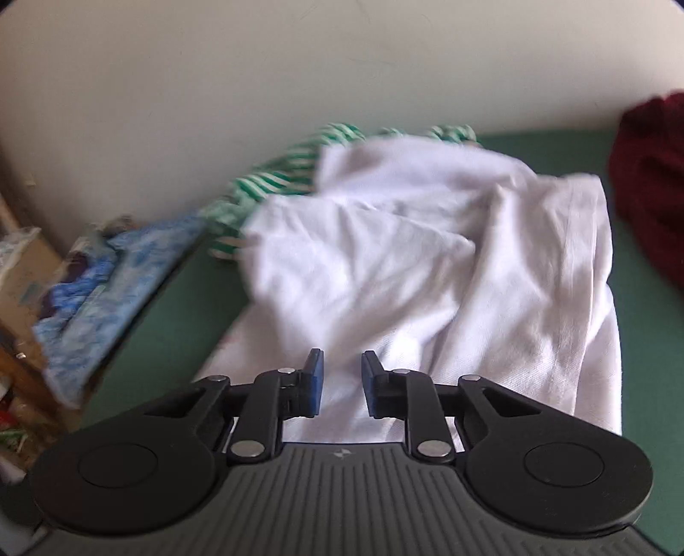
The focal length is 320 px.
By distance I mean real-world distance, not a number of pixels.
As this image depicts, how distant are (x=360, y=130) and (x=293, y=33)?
0.573ft

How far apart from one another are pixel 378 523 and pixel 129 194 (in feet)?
2.928

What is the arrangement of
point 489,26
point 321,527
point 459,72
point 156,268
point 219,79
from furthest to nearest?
point 156,268
point 219,79
point 459,72
point 489,26
point 321,527

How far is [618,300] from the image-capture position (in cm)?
16.4

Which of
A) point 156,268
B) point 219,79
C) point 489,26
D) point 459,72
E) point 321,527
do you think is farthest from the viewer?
point 156,268

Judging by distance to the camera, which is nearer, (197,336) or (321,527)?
(321,527)

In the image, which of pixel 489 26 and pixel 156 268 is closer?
pixel 489 26

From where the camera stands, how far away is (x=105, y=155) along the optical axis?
575 millimetres

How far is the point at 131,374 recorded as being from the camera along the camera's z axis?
29.8 centimetres

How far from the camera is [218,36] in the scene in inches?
13.40

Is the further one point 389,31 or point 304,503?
point 389,31

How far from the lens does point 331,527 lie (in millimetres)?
38

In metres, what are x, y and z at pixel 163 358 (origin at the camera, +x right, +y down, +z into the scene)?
(-0.203, 0.083, 0.303)

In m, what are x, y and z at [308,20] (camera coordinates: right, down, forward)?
(-0.050, -0.341, 0.307)

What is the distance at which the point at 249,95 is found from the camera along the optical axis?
41.4 centimetres

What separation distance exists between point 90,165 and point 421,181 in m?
0.885

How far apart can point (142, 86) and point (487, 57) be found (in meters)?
0.580

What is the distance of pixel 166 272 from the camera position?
1.708 feet

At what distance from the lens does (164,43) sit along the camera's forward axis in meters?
0.350

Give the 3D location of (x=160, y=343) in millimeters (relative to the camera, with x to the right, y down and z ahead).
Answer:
(-218, 71, 321)

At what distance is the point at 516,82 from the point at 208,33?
0.441 meters

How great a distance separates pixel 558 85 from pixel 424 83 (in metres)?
0.178

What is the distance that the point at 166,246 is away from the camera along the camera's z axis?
0.566 meters
